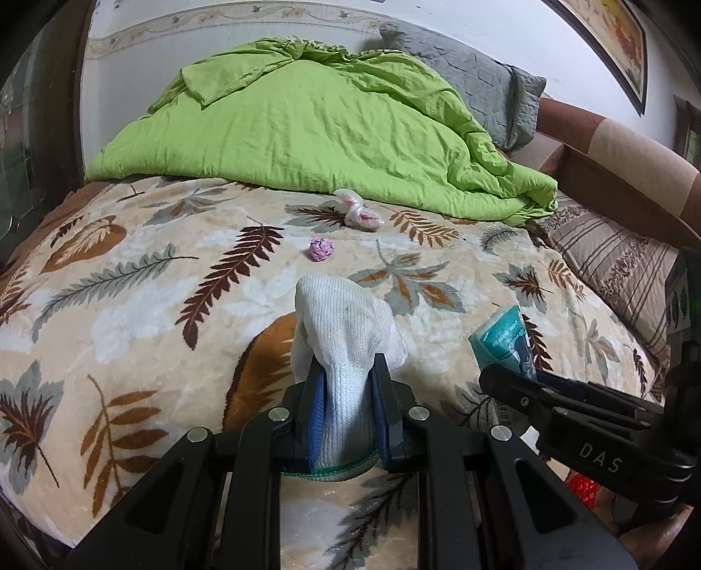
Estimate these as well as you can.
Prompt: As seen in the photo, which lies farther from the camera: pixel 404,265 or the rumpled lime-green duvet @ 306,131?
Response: the rumpled lime-green duvet @ 306,131

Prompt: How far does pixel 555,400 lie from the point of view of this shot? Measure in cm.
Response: 9.0 centimeters

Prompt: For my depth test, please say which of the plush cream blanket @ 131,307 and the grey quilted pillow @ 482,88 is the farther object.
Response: the grey quilted pillow

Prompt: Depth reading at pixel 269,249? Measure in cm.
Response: 33.5 centimeters

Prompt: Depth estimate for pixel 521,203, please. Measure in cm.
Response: 62.0 centimeters

